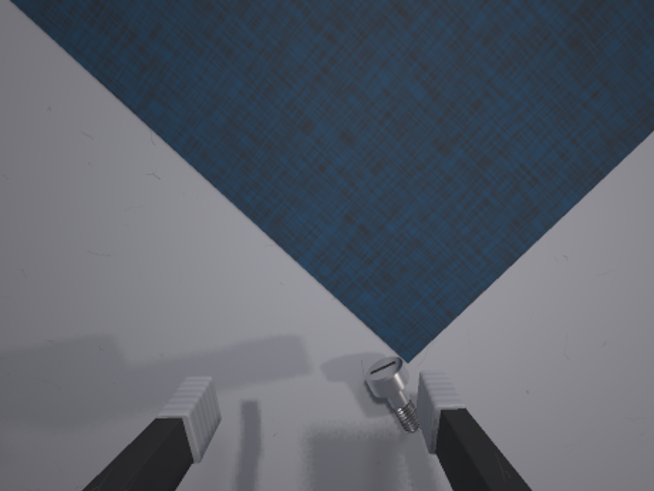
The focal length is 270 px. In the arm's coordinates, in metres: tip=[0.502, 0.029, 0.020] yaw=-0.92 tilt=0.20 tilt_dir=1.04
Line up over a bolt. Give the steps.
Bolt: at (388, 383)
Spot straight below the gripper: (331, 346)
Gap right in the image ≈ 0.032 m
Gap up in the image ≈ -0.009 m
Image right, in the arm's axes = (cos(yaw), sin(yaw)) = (cos(-0.92), sin(-0.92)) = (0.606, -0.796)
Image up, in the arm's axes = (-sin(yaw), cos(yaw)) = (0.796, 0.606)
Move = gap right × image right + gap up × image up = 0.032 × (0.606, -0.796) + (-0.009) × (0.796, 0.606) = (0.012, -0.031) m
Goal = tip + move = (0.502, 0.029) + (0.012, -0.031) = (0.514, -0.002) m
Distance to move = √(0.012² + (-0.031)²) = 0.033 m
Lined up to begin with (within 0.02 m)? 0.033 ≥ 0.02, so no
